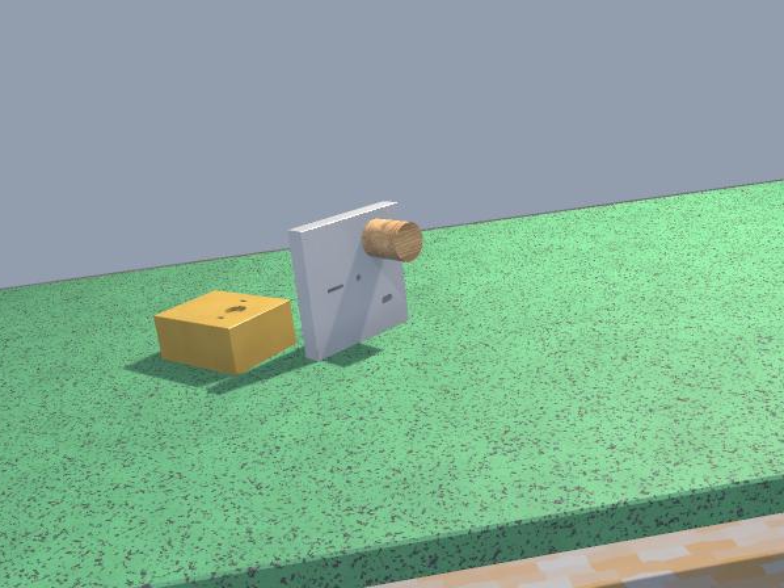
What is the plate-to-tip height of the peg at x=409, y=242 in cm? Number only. 5.0
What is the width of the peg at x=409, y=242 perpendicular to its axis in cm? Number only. 4.2
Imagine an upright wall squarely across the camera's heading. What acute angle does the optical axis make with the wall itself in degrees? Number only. 72
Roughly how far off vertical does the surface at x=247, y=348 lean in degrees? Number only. 0
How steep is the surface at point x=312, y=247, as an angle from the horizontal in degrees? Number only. 90
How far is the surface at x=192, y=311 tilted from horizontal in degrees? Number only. 0
